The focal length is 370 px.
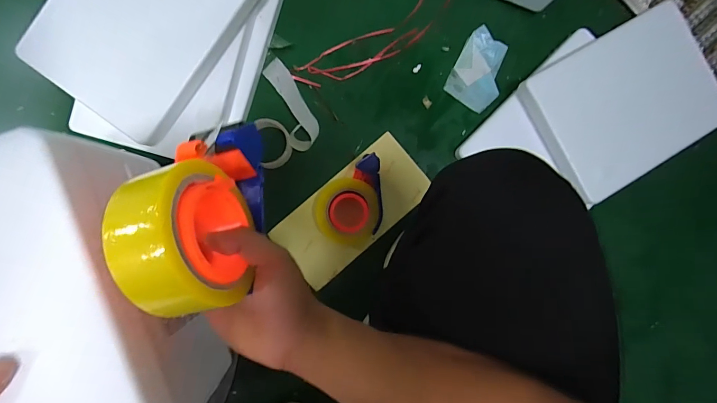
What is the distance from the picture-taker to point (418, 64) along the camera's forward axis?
28.85 inches

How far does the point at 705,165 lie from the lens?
2.539ft

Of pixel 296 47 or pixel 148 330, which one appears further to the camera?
pixel 296 47

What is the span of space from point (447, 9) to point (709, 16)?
55.2 cm

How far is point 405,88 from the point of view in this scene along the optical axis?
0.731 m

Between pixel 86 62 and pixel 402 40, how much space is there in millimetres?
572

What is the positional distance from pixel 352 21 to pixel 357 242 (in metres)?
0.432

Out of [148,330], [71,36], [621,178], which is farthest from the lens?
[621,178]

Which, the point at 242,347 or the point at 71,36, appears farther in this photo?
the point at 71,36

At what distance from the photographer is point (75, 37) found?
2.042 ft

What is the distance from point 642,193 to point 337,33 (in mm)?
783

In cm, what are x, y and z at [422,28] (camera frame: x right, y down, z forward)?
(12.7, -34.5, 73.4)

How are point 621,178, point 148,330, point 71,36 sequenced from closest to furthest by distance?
point 148,330
point 71,36
point 621,178

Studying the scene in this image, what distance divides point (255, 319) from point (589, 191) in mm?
654

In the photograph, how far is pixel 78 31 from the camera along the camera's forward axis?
622mm

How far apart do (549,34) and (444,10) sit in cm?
22.5

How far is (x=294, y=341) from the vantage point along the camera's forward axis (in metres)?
0.286

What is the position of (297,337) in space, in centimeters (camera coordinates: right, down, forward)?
(-4.7, 10.5, 28.4)

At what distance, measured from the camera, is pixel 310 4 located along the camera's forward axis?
719 millimetres

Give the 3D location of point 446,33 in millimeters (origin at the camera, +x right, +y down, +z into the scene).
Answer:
(176, -335, 736)

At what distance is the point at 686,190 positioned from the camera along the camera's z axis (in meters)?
0.787

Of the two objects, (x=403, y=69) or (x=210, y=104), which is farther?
(x=403, y=69)

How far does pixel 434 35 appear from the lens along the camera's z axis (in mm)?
736
